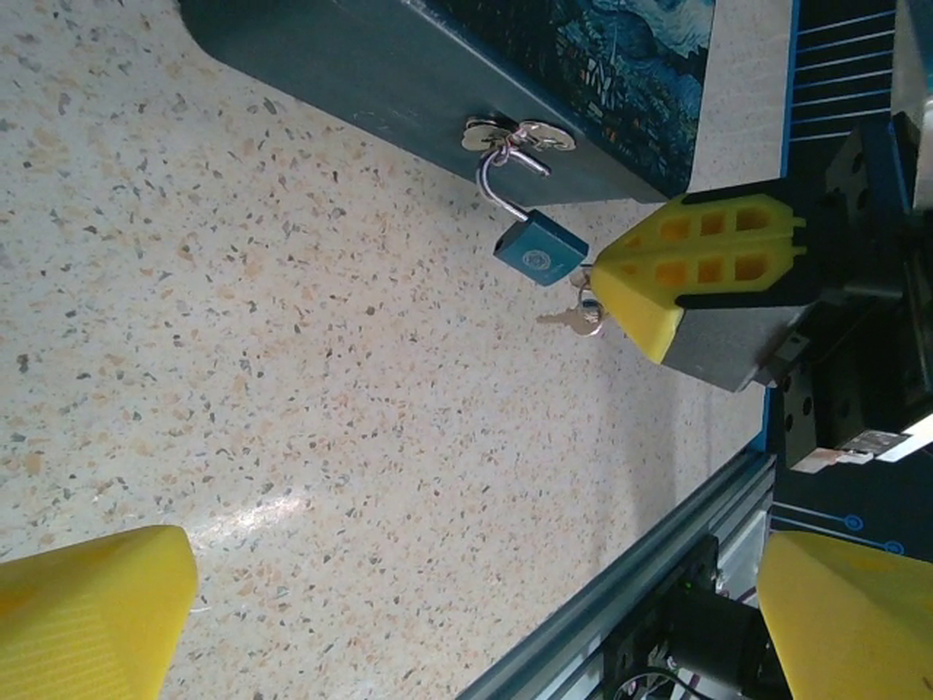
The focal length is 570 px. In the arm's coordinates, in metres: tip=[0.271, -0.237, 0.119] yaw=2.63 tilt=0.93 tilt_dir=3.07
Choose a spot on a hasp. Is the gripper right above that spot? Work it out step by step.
Hasp: pixel (513, 139)
Going straight down, the gripper lands at: (188, 438)
Error right in the image ≈ 0.076 m
Error up in the image ≈ 0.087 m
Image right, in the arm's axes = (cos(yaw), sin(yaw)) = (cos(2.63), sin(2.63)) = (-0.872, 0.490)
Image up, in the arm's axes = (-sin(yaw), cos(yaw)) = (-0.490, -0.872)
Move = error right × image right + error up × image up = 0.076 × (-0.872, 0.490) + 0.087 × (-0.490, -0.872) = (-0.109, -0.039) m
Target = tip + move = (0.271, -0.237) + (-0.109, -0.039) = (0.162, -0.276) m
Distance to move = √((-0.109)² + (-0.039)²) = 0.116 m
Lined up (within 0.02 m)? 0.116 ≥ 0.02, so no
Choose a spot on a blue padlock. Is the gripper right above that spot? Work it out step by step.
Blue padlock: pixel (540, 248)
Going straight down, the gripper lands at: (188, 438)
Error right in the image ≈ 0.101 m
Error up in the image ≈ 0.055 m
Image right, in the arm's axes = (cos(yaw), sin(yaw)) = (cos(2.63), sin(2.63)) = (-0.872, 0.490)
Image up, in the arm's axes = (-sin(yaw), cos(yaw)) = (-0.490, -0.872)
Move = error right × image right + error up × image up = 0.101 × (-0.872, 0.490) + 0.055 × (-0.490, -0.872) = (-0.115, 0.002) m
Target = tip + move = (0.271, -0.237) + (-0.115, 0.002) = (0.156, -0.235) m
Distance to move = √((-0.115)² + 0.002²) = 0.115 m
Lined up (within 0.02 m)? 0.115 ≥ 0.02, so no
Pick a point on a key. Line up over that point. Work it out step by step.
Key: pixel (576, 315)
Going straight down, the gripper lands at: (188, 438)
Error right in the image ≈ 0.118 m
Error up in the image ≈ 0.032 m
Image right, in the arm's axes = (cos(yaw), sin(yaw)) = (cos(2.63), sin(2.63)) = (-0.872, 0.490)
Image up, in the arm's axes = (-sin(yaw), cos(yaw)) = (-0.490, -0.872)
Move = error right × image right + error up × image up = 0.118 × (-0.872, 0.490) + 0.032 × (-0.490, -0.872) = (-0.119, 0.030) m
Target = tip + move = (0.271, -0.237) + (-0.119, 0.030) = (0.152, -0.207) m
Distance to move = √((-0.119)² + 0.030²) = 0.123 m
Lined up to begin with (within 0.02 m)? 0.123 ≥ 0.02, so no
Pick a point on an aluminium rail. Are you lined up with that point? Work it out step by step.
Aluminium rail: pixel (607, 595)
Going straight down, the gripper lands at: (188, 438)
Error right in the image ≈ 0.270 m
Error up in the image ≈ -0.170 m
Image right, in the arm's axes = (cos(yaw), sin(yaw)) = (cos(2.63), sin(2.63)) = (-0.872, 0.490)
Image up, in the arm's axes = (-sin(yaw), cos(yaw)) = (-0.490, -0.872)
Move = error right × image right + error up × image up = 0.270 × (-0.872, 0.490) + (-0.170) × (-0.490, -0.872) = (-0.152, 0.281) m
Target = tip + move = (0.271, -0.237) + (-0.152, 0.281) = (0.119, 0.044) m
Distance to move = √((-0.152)² + 0.281²) = 0.319 m
Lined up (within 0.02 m)? 0.319 ≥ 0.02, so no
